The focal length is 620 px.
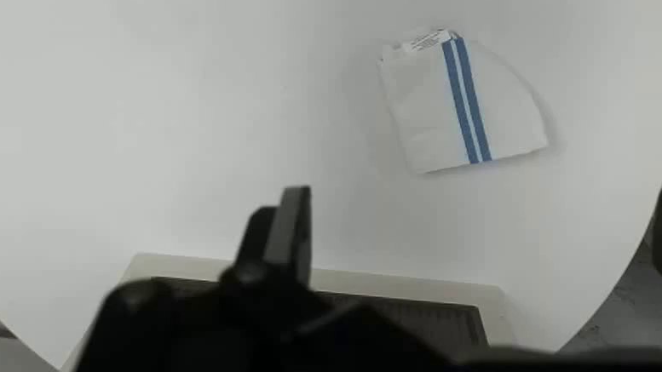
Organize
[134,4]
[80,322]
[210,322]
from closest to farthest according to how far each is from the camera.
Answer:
[210,322], [134,4], [80,322]

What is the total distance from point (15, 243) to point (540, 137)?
65.3 cm

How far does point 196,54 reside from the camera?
0.690 m

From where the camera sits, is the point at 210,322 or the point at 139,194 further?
the point at 139,194

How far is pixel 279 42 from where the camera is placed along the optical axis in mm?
677

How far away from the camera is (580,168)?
2.357 ft

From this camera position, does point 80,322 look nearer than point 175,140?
No

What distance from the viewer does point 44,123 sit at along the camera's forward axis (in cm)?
74.0

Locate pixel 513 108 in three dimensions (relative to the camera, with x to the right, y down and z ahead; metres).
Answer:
(0.200, -0.085, 0.672)

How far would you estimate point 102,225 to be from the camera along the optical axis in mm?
792

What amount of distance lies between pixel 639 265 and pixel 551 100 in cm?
90.6

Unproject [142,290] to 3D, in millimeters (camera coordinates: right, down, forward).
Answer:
(-32, 18, 109)

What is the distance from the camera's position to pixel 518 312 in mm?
804

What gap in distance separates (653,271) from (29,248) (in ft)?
4.075

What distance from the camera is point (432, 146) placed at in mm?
695

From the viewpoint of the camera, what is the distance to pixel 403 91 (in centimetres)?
67.4

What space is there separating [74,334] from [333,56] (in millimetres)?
518

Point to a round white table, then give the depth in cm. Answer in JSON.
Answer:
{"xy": [115, 47], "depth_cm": 69.5}
